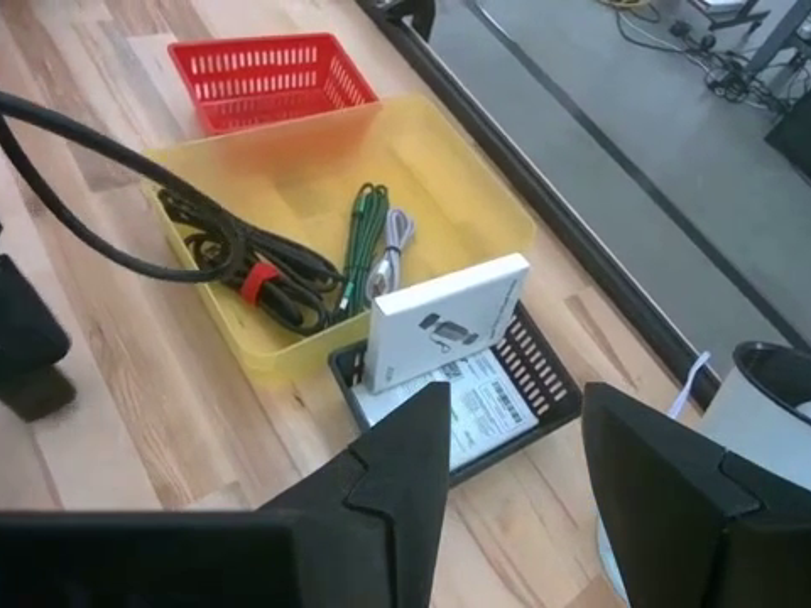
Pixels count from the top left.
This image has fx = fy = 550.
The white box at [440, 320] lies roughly 10.2 in from the fingertips.
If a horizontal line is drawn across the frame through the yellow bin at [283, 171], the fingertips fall below it.
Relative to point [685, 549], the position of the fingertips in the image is higher.
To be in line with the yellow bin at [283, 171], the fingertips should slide 6.9 in left.
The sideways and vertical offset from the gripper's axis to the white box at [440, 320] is 1.2 in left and 3.2 in down.
